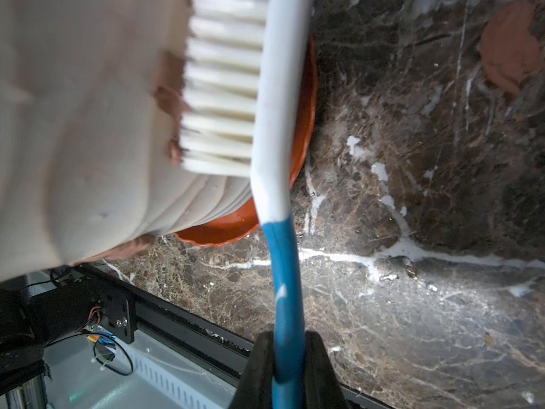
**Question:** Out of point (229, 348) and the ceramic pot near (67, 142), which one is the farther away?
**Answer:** point (229, 348)

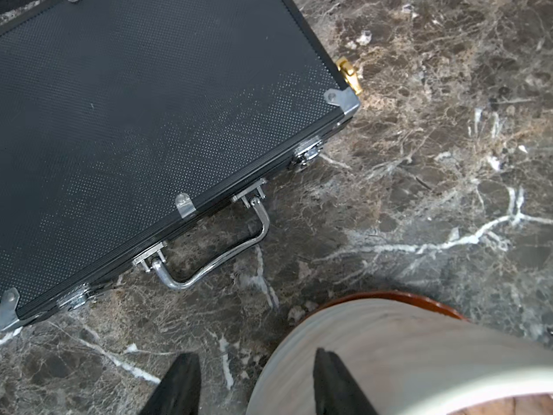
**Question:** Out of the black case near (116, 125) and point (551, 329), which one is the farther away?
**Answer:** point (551, 329)

